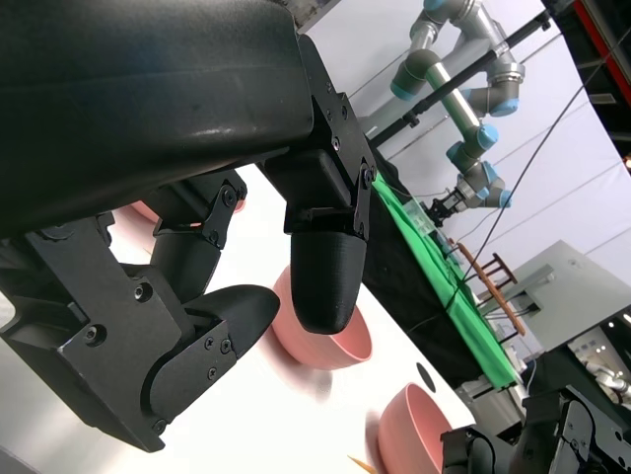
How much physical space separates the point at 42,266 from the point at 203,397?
0.662ft

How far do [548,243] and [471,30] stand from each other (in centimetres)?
132.6

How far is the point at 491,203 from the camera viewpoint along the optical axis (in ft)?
5.201

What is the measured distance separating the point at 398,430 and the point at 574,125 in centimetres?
231.3

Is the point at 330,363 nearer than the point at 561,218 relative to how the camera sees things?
Yes

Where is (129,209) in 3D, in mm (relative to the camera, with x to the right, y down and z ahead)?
(-146, -21, 297)

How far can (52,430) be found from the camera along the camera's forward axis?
16.3cm

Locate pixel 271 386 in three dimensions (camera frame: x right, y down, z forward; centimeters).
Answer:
(-3.9, 11.8, 30.8)

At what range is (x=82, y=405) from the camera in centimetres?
8.2

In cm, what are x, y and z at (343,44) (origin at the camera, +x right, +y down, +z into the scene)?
(13.1, -110.7, 224.3)

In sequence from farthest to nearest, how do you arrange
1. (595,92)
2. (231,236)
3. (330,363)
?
(595,92) > (231,236) > (330,363)

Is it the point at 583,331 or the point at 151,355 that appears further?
the point at 583,331

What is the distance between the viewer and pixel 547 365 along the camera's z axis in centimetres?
143.2

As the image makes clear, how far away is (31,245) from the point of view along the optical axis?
0.064 meters

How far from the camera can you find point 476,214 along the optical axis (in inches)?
86.59

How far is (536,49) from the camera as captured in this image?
6.573ft

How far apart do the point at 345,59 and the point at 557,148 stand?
4.217ft

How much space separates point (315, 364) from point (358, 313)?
0.301 ft

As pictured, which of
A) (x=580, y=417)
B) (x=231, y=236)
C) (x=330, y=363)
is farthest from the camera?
(x=231, y=236)

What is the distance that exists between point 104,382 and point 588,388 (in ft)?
5.359

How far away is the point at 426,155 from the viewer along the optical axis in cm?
211.7

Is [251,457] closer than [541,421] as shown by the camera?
No

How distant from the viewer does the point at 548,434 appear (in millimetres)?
170
